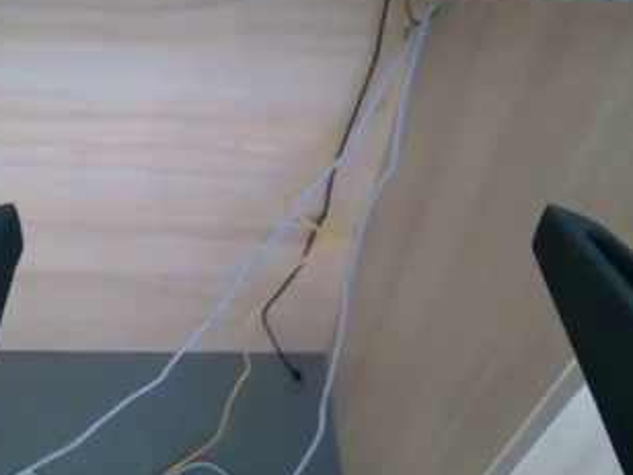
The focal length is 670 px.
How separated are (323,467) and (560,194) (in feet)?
2.44

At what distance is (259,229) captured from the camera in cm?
105.4

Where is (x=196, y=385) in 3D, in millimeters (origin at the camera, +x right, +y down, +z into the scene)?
(-212, 265, 1200)

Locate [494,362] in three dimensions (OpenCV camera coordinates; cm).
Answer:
(15.8, 11.5, 64.6)

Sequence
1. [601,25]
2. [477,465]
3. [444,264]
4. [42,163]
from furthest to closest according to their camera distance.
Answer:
[42,163], [444,264], [477,465], [601,25]

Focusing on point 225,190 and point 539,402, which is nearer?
point 539,402

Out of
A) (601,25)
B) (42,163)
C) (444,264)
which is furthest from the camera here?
(42,163)

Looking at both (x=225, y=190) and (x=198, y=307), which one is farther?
(x=198, y=307)

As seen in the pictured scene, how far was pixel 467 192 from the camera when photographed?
2.362 ft

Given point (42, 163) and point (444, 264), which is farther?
point (42, 163)

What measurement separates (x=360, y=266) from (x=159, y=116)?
38.5cm

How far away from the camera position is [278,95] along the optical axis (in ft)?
2.93

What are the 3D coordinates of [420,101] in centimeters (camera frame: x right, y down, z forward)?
(12.0, -15.6, 84.3)

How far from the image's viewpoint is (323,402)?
1.22 m

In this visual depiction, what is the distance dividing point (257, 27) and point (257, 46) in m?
0.02

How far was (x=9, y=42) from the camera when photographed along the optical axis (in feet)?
2.59

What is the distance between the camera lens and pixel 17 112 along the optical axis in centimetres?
85.4

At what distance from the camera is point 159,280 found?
1108mm

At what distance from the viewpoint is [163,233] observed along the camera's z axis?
1.04 metres

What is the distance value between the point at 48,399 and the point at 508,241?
846mm

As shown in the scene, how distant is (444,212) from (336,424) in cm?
55.7

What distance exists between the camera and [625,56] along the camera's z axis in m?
0.49

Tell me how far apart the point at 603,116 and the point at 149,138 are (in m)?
0.58
